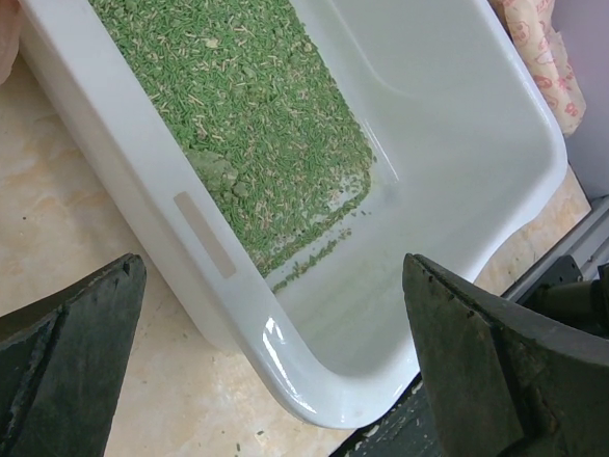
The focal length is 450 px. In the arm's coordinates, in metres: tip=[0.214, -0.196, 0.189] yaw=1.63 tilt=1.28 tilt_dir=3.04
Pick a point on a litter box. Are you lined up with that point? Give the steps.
Litter box: pixel (406, 35)
Where the gripper would land, going straight down: (237, 282)
Offset right in the picture ≈ 0.177 m
Offset up in the picture ≈ 0.244 m
Picture right, in the arm's axes = (cos(yaw), sin(yaw)) = (cos(1.63), sin(1.63)) = (-0.059, 0.998)
Picture up, in the arm's axes = (-sin(yaw), cos(yaw)) = (-0.998, -0.059)
Move = offset right · picture right + offset up · picture up = 0.177 · (-0.059, 0.998) + 0.244 · (-0.998, -0.059) = (-0.254, 0.162) m
Goal = tip + move = (0.214, -0.196) + (-0.254, 0.162) = (-0.040, -0.034) m
Length of the move = √((-0.254)² + 0.162²) = 0.301 m
Lined up (within 0.02 m)? 0.301 ≥ 0.02, so no
